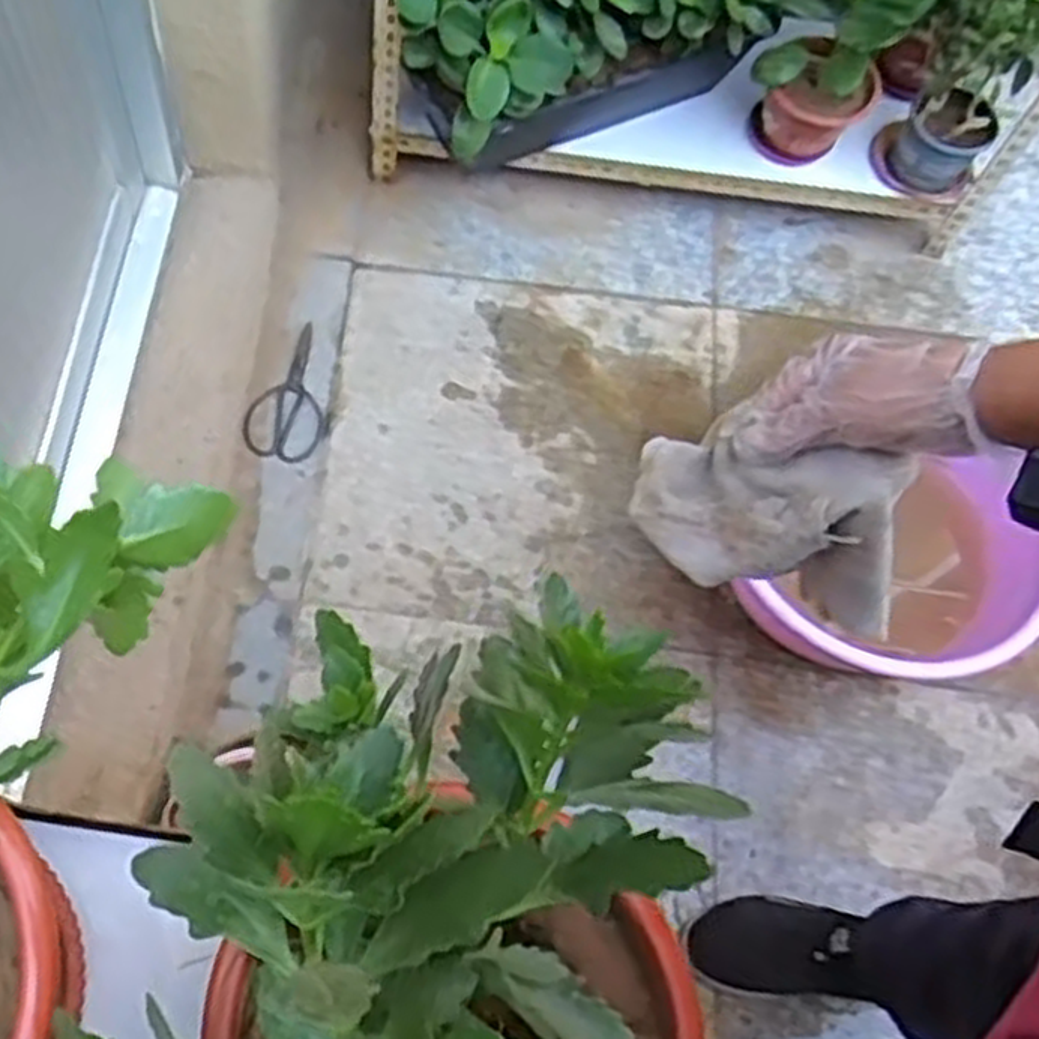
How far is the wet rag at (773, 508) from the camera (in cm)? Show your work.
Opposite edges: (635, 477), (894, 556)
Physical span ~ 14.8 cm
Span in the image = sqrt((894 - 635)**2 + (556 - 477)**2) = 271 px
Focal length ~ 1070 px
Distance from the camera = focal length * physical span / span in the image = 1070 * 14.8 / 271 = 58.4 cm
